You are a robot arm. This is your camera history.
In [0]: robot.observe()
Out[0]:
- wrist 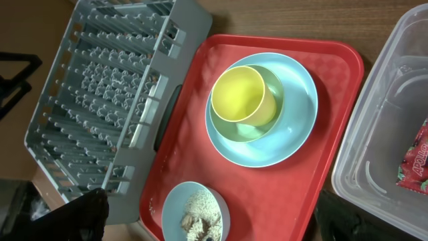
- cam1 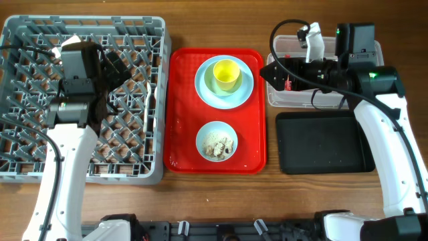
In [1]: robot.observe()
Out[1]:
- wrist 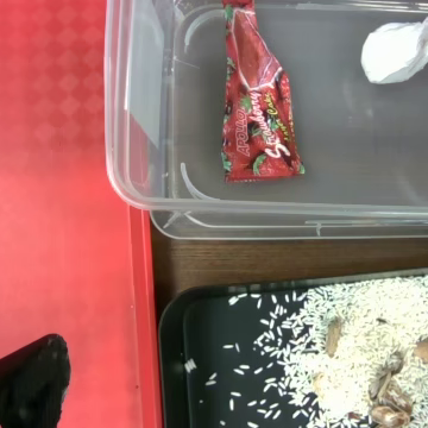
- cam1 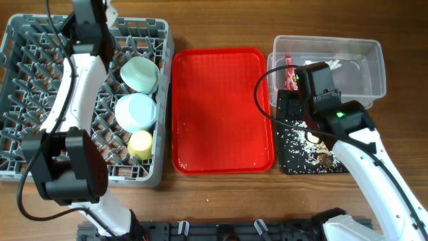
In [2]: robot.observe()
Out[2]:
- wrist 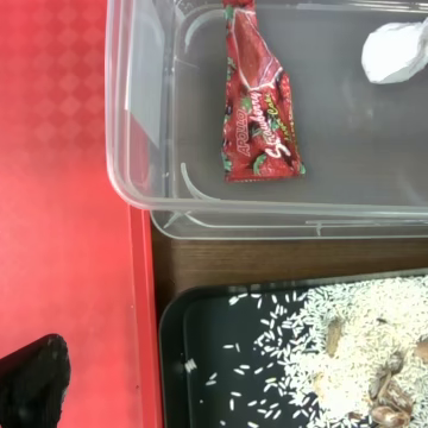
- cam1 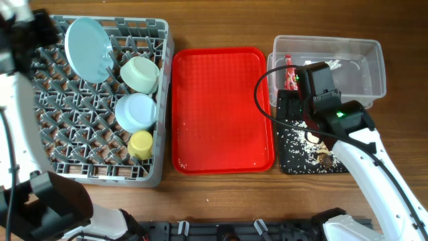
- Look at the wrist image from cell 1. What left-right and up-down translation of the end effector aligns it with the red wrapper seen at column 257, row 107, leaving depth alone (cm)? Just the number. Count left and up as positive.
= (-0.1, 2.6)
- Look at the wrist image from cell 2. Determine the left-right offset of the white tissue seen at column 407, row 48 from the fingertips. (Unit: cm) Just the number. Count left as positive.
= -10.3
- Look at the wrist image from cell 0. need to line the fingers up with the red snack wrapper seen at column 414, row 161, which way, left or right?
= right
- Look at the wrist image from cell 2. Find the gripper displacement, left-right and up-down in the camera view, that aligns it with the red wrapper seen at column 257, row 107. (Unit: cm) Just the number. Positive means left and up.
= (-0.1, 2.6)
